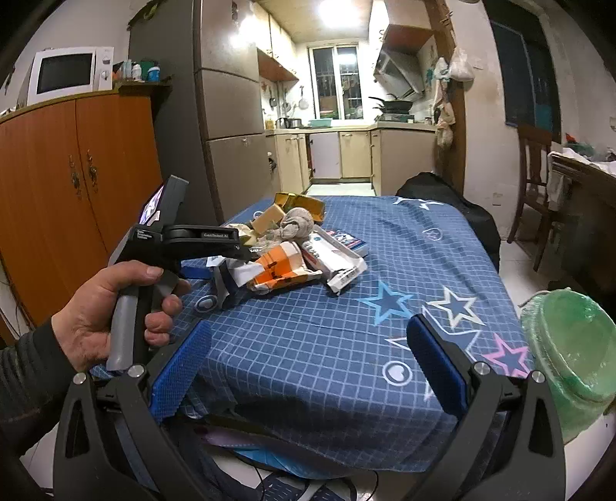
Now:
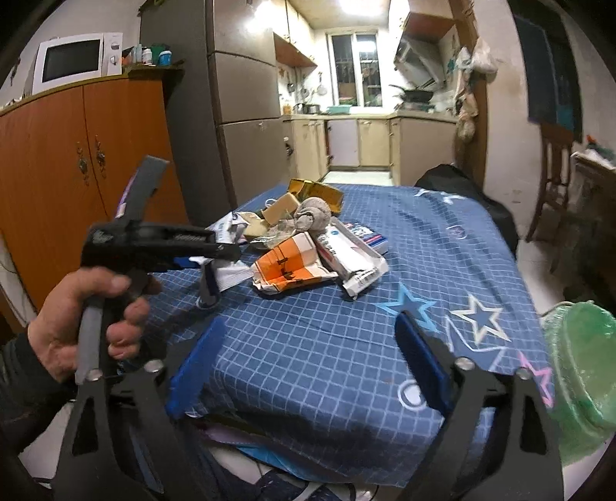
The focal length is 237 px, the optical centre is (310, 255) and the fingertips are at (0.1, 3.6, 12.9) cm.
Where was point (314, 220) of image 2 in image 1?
[299, 228]
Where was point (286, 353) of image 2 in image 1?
[281, 344]
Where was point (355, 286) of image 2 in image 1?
[338, 283]
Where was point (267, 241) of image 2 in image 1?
[259, 250]
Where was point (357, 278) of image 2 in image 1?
[339, 276]
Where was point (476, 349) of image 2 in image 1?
[452, 333]
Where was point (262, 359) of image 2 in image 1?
[259, 350]
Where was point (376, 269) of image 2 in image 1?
[355, 268]
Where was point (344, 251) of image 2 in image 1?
[326, 254]
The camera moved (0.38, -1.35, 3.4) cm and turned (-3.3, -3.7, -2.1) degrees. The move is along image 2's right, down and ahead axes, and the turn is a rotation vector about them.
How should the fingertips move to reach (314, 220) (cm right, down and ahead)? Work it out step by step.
Match in image 1: (299, 228)
Lens distortion: small
With the camera's turn undone = (299, 228) rotated by (3.3, 3.7, 2.1) degrees = (316, 214)
Disparity in y = 214 - 220 = -6 px, too small to triangulate
Estimated depth ~ 32.3 cm
Right of the camera = (x - centre x) * depth / focal length = (314 - 310) * 32.3 / 237 = 0.5 cm
Down from the camera = (y - centre y) * depth / focal length = (220 - 255) * 32.3 / 237 = -4.8 cm
From the fingertips = (right, down, depth) - fingertips = (0.5, -4.8, 32.3) - (0.1, 3.6, 12.9) = (0.4, -8.4, 19.4) cm
Between the fingers? no
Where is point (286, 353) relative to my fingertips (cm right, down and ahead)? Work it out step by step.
Match in image 1: (281, 344)
Lens distortion: small
With the camera's turn undone = (281, 344) rotated by (3.3, 3.7, 2.1) degrees = (294, 327)
Disparity in y = 327 - 353 = -26 px
Pixels from centre = 327 - 255 = 72 px
Depth = (focal length * move down - pixels from centre * move ahead) / disparity = (237 * (-1.35) - 72 * 3.4) / (-26) = (-319.95 - 244.8) / (-26) = -564.75 / (-26) = 21.7 cm
Right of the camera ~ -2.3 cm
Down from the camera ~ 9.6 cm
From the fingertips = (right, down, depth) - fingertips = (-2.3, 9.6, 21.7) - (0.1, 3.6, 12.9) = (-2.4, 6.0, 8.8) cm
Between the fingers? no
